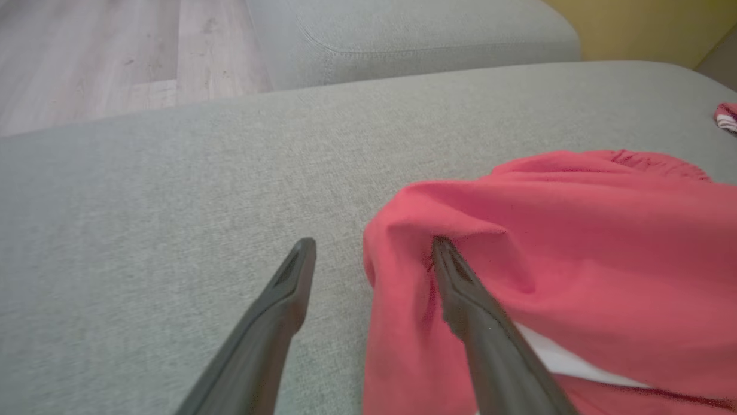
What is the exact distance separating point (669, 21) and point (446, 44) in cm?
43.3

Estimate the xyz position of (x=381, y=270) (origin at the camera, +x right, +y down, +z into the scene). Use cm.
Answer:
(0.4, 2.0, 9.2)

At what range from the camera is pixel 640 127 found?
266 mm

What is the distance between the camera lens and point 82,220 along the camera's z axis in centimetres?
16.5

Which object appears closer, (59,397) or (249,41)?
(59,397)

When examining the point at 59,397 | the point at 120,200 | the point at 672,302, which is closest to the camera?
the point at 672,302

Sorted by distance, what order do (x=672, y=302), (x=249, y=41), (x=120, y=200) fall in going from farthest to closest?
(x=249, y=41) > (x=120, y=200) > (x=672, y=302)

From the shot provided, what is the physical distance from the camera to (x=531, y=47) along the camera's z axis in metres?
0.501

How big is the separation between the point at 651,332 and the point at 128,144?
0.304 metres

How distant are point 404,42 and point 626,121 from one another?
0.979ft

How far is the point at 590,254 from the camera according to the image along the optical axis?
0.334ft

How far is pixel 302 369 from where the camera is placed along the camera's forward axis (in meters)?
0.125

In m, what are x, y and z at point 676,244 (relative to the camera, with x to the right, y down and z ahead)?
(0.105, 0.012, 0.093)

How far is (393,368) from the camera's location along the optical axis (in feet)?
0.285

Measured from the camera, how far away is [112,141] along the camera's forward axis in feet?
0.698

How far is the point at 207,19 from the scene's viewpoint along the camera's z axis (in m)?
1.178

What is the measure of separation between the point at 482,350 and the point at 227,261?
13.4 cm

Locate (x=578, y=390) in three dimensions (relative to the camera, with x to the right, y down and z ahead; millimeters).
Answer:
(79, 69, 102)

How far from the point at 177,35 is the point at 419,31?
3.516 feet

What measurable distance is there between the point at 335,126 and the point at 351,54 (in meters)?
0.236

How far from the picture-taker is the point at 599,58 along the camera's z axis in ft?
1.912

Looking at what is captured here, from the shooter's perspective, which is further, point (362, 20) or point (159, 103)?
point (159, 103)

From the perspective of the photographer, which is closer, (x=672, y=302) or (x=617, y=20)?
(x=672, y=302)
